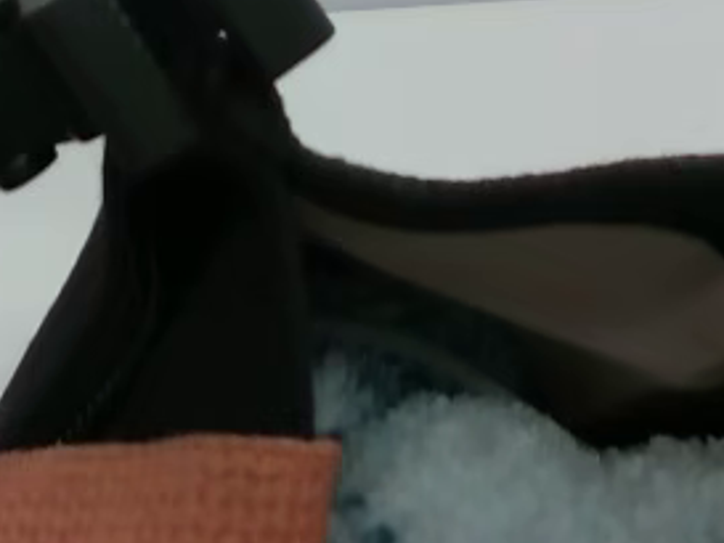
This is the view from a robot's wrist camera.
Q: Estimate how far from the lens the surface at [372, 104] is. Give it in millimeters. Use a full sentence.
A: The depth of the surface at [372, 104] is 749 millimeters.
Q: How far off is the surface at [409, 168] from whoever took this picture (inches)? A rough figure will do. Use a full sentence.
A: Along the camera's viewing axis, the surface at [409, 168] is 28 inches out.
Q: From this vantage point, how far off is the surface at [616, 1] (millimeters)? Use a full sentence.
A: Looking through the camera, the surface at [616, 1] is about 840 millimeters away.
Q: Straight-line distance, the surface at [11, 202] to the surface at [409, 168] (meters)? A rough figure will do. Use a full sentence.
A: Measured in 3D, the distance from the surface at [11, 202] to the surface at [409, 168] is 0.17 meters.
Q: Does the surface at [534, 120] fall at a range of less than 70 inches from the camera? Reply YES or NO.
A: YES.
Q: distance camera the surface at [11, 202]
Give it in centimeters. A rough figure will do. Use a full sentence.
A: Along the camera's viewing axis, the surface at [11, 202] is 68 centimeters out.
